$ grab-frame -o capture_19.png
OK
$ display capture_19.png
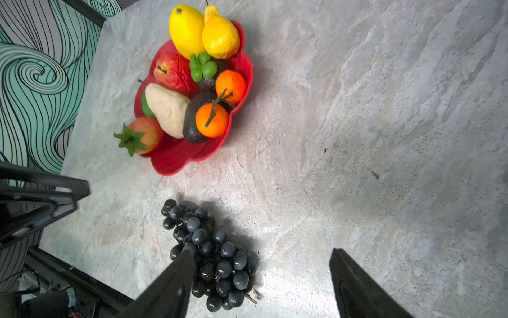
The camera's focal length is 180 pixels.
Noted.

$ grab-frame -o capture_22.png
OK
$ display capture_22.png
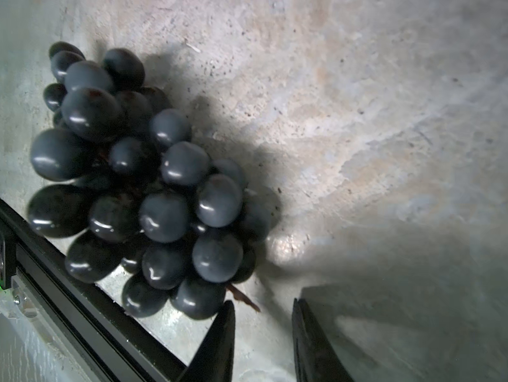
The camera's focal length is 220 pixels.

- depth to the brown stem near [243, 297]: 110 mm
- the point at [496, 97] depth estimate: 60 mm
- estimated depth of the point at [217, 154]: 113 mm
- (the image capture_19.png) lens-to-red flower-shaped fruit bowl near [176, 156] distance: 299 mm
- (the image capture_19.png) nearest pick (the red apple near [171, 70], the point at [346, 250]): the point at [346, 250]
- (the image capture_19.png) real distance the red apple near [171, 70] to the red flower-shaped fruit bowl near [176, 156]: 132 mm
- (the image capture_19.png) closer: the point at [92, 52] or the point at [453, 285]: the point at [453, 285]
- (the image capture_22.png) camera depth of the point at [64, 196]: 78 mm
